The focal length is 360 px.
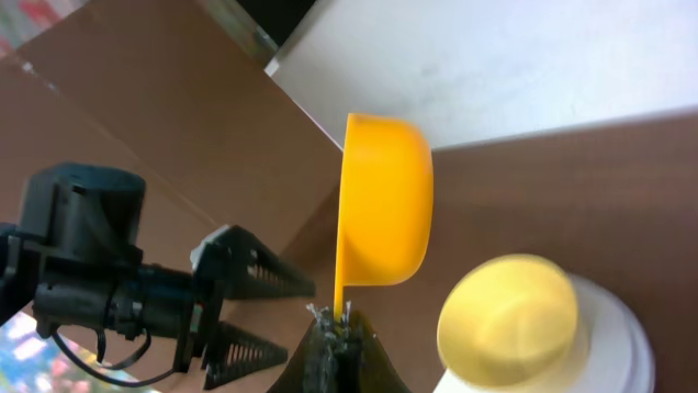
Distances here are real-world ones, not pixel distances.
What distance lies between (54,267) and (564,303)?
1.253 ft

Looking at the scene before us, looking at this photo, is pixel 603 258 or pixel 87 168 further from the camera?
pixel 603 258

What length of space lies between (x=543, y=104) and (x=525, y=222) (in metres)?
0.19

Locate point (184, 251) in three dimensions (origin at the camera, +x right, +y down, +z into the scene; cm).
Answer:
(-43.1, 14.5, 92.8)

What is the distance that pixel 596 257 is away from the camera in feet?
1.19

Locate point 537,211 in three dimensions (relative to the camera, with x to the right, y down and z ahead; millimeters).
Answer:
(242, 19, 459)

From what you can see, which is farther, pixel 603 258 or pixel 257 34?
pixel 257 34

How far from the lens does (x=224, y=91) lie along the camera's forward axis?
0.98 meters

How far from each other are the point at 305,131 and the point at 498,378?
0.90 meters

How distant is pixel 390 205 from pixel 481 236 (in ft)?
1.43

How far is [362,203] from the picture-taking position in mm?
100

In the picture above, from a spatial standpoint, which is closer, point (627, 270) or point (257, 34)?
point (627, 270)

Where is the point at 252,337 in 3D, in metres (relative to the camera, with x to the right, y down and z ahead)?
(-0.096, 0.141, 0.354)

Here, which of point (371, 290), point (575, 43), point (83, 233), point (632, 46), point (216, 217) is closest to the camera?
point (83, 233)

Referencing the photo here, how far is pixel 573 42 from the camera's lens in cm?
43.1

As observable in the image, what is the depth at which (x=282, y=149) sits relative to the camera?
1050 mm

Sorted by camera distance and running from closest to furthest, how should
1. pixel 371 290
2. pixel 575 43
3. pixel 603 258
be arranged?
1. pixel 603 258
2. pixel 575 43
3. pixel 371 290

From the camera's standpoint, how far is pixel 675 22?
0.36 meters

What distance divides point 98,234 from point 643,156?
0.55 meters

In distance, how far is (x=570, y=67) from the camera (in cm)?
45.9

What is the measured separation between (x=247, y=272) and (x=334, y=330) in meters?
0.22

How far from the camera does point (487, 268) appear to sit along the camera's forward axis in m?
0.34

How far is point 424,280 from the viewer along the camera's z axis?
51.5 cm
